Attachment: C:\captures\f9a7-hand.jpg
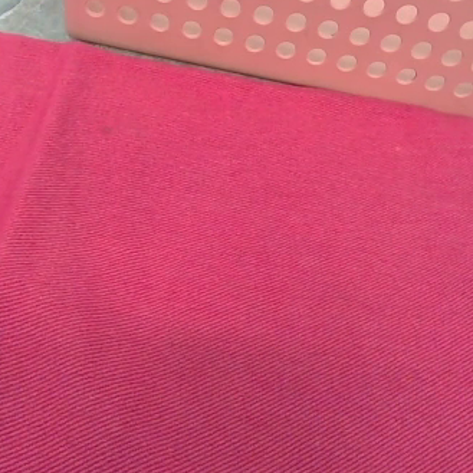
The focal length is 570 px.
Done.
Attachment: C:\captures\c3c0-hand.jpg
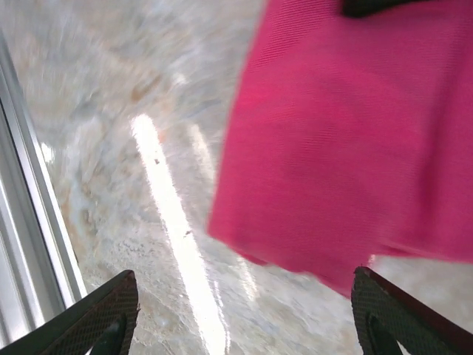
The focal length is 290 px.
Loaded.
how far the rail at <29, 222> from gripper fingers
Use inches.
9.2 inches
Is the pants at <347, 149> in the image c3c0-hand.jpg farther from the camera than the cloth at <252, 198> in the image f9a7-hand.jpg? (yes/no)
no
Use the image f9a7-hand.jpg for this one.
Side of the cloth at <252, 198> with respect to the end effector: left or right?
right
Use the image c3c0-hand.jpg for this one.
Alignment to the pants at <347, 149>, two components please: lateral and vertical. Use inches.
1.9 inches to the right, 1.0 inches up
